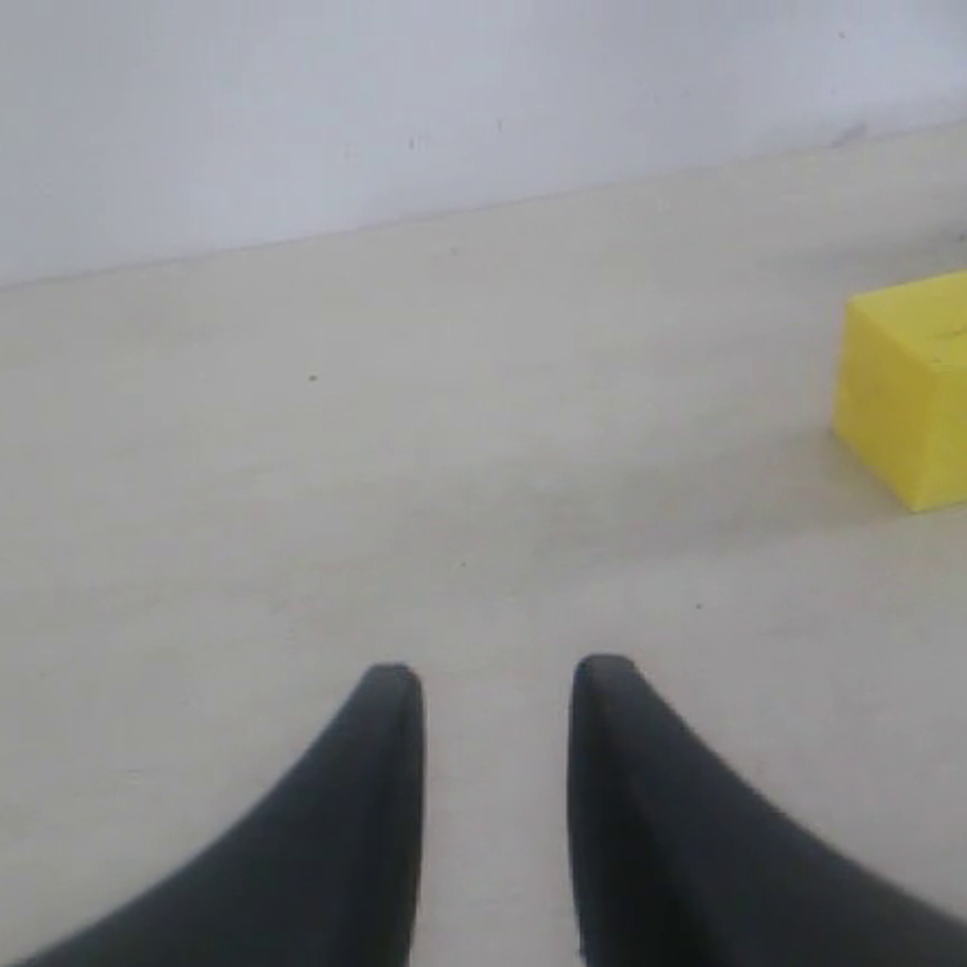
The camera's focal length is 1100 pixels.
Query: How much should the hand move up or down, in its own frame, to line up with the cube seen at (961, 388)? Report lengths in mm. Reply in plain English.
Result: In the gripper's own frame, the vertical correction needed to align with the cube seen at (961, 388) is 29 mm down.
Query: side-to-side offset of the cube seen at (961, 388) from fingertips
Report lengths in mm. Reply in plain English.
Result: Measured left/right from the fingertips, the cube seen at (961, 388) sits 156 mm right.
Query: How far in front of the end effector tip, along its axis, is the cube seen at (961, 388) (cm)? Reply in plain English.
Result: The forward offset of the cube seen at (961, 388) from the gripper's fingertips along the gripper's pointing direction is 26.5 cm.
